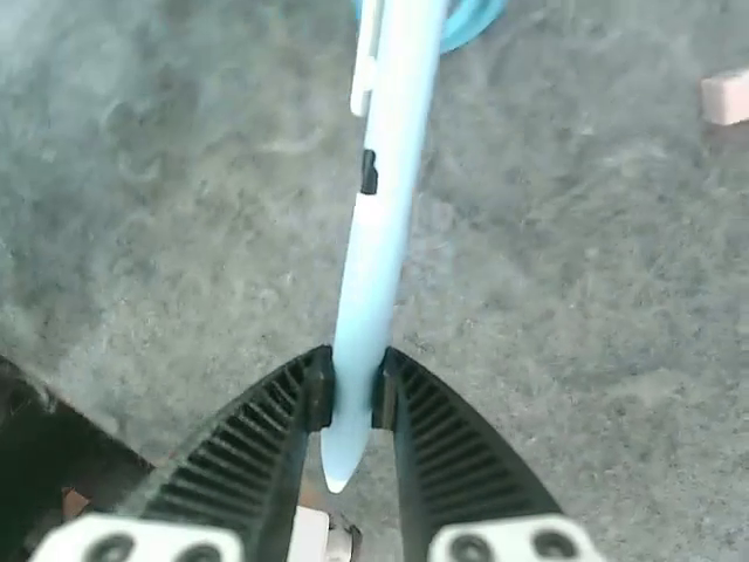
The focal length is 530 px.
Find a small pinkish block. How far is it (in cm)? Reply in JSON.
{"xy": [728, 94], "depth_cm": 19.0}
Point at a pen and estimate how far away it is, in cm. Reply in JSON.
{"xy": [392, 176], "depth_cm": 11.5}
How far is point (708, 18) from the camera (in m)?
0.19
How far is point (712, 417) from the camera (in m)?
0.26
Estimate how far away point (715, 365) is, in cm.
24.5
